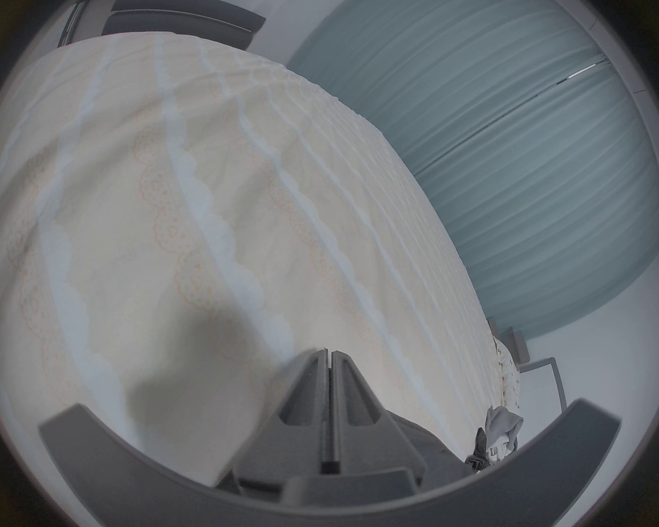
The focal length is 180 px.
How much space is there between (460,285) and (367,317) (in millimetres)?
573

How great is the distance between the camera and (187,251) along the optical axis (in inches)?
2.89

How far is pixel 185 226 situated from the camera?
0.076m

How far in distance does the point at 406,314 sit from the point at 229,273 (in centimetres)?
18.1

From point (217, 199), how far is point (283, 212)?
47 mm

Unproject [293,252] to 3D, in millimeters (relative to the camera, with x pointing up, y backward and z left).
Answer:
(8, -119, 24)

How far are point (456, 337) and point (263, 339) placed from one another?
0.384 meters

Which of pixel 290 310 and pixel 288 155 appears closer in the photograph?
pixel 290 310

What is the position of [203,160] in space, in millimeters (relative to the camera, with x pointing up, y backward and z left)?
(68, -95, 83)

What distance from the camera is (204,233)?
0.270ft

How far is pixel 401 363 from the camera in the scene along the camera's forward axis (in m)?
0.151

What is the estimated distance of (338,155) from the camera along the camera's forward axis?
24.7cm

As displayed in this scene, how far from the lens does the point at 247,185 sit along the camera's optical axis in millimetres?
112

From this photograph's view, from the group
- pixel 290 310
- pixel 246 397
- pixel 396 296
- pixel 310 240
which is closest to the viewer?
pixel 246 397

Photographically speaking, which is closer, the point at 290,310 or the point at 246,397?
the point at 246,397

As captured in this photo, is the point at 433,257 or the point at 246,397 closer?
the point at 246,397

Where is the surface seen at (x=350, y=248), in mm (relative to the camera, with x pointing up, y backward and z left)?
(14, -166, -19)

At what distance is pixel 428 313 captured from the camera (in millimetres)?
238

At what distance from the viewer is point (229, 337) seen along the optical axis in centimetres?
7.3

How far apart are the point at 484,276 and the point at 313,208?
1.534m

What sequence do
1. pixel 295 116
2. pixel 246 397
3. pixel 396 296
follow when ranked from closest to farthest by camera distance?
pixel 246 397, pixel 396 296, pixel 295 116

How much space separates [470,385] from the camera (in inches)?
11.09

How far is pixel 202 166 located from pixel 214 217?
0.135 feet
